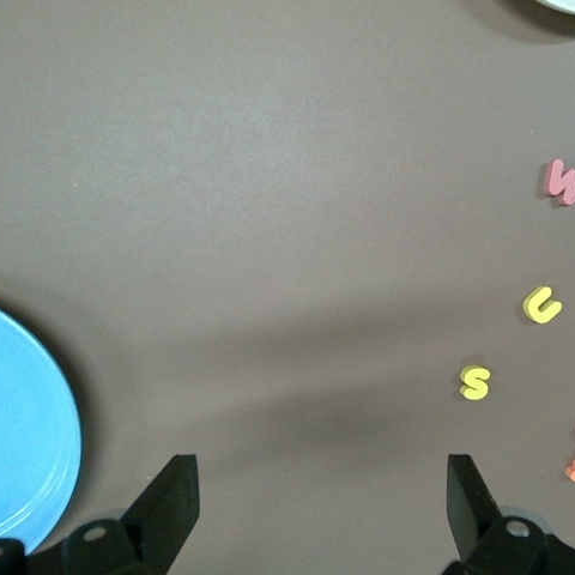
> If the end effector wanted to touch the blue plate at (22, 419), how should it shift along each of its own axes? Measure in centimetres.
left by 20.0 centimetres / down by 3.0 centimetres / forward by 12.6 centimetres
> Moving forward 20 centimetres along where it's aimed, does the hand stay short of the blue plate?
no
